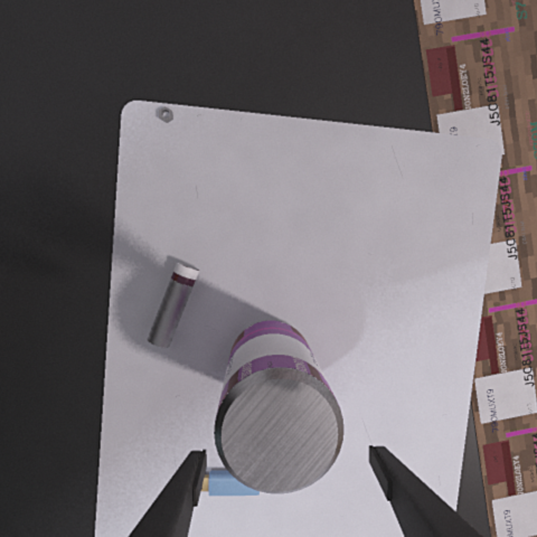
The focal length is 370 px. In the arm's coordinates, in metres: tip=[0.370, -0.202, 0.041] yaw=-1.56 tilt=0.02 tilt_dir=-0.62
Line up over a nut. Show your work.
Nut: at (163, 111)
Going straight down, the gripper lands at: (281, 412)
Gap right in the image ≈ -0.081 m
Gap up in the image ≈ 0.185 m
Image right, in the arm's axes = (cos(yaw), sin(yaw)) = (cos(-1.56), sin(-1.56)) = (0.011, -1.000)
Image up, in the arm's axes = (-sin(yaw), cos(yaw)) = (1.000, 0.011)
Move = gap right × image right + gap up × image up = -0.081 × (0.011, -1.000) + 0.185 × (1.000, 0.011) = (0.184, 0.083) m
Goal = tip + move = (0.370, -0.202) + (0.184, 0.083) = (0.554, -0.119) m
Length of the move = √(0.184² + 0.083²) = 0.202 m
Lined up already (within 0.02 m)? 0.202 ≥ 0.02, so no
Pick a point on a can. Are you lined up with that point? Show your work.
Can: at (276, 412)
Going straight down, the gripper lands at: (281, 412)
Gap right in the image ≈ -0.003 m
Gap up in the image ≈ 0.000 m
Image right, in the arm's axes = (cos(yaw), sin(yaw)) = (cos(-1.56), sin(-1.56)) = (0.011, -1.000)
Image up, in the arm's axes = (-sin(yaw), cos(yaw)) = (1.000, 0.011)
Move = gap right × image right + gap up × image up = -0.003 × (0.011, -1.000) + 0.000 × (1.000, 0.011) = (0.000, 0.003) m
Goal = tip + move = (0.370, -0.202) + (0.000, 0.003) = (0.370, -0.199) m
Length of the move = √(0.000² + 0.003²) = 0.003 m
Lined up (within 0.02 m)? 0.003 < 0.02, so yes
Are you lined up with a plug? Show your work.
Plug: at (225, 484)
Going straight down, the gripper lands at: (281, 412)
Gap right in the image ≈ -0.039 m
Gap up in the image ≈ -0.112 m
Image right, in the arm's axes = (cos(yaw), sin(yaw)) = (cos(-1.56), sin(-1.56)) = (0.011, -1.000)
Image up, in the arm's axes = (-sin(yaw), cos(yaw)) = (1.000, 0.011)
Move = gap right × image right + gap up × image up = -0.039 × (0.011, -1.000) + (-0.112) × (1.000, 0.011) = (-0.112, 0.038) m
Goal = tip + move = (0.370, -0.202) + (-0.112, 0.038) = (0.258, -0.164) m
Length of the move = √((-0.112)² + 0.038²) = 0.118 m
Lined up (within 0.02 m)? 0.118 ≥ 0.02, so no
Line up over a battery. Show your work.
Battery: at (172, 304)
Going straight down, the gripper lands at: (281, 412)
Gap right in the image ≈ -0.075 m
Gap up in the image ≈ 0.038 m
Image right, in the arm's axes = (cos(yaw), sin(yaw)) = (cos(-1.56), sin(-1.56)) = (0.011, -1.000)
Image up, in the arm's axes = (-sin(yaw), cos(yaw)) = (1.000, 0.011)
Move = gap right × image right + gap up × image up = -0.075 × (0.011, -1.000) + 0.038 × (1.000, 0.011) = (0.037, 0.075) m
Goal = tip + move = (0.370, -0.202) + (0.037, 0.075) = (0.407, -0.127) m
Length of the move = √(0.037² + 0.075²) = 0.084 m
Lined up already (within 0.02 m)? 0.084 ≥ 0.02, so no
